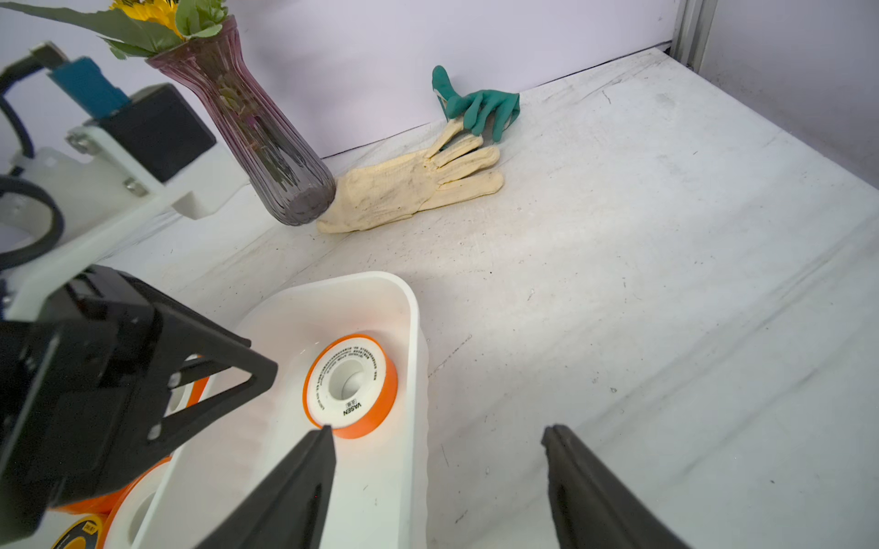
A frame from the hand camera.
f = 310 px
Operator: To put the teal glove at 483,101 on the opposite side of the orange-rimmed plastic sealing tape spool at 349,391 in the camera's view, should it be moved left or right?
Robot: Left.
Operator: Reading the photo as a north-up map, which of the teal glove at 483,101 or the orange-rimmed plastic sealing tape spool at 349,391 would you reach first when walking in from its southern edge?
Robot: The orange-rimmed plastic sealing tape spool.
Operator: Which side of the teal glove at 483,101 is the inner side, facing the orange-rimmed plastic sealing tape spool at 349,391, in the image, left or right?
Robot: Left.
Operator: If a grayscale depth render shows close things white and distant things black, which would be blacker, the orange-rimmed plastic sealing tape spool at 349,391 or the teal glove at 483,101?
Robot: The teal glove.
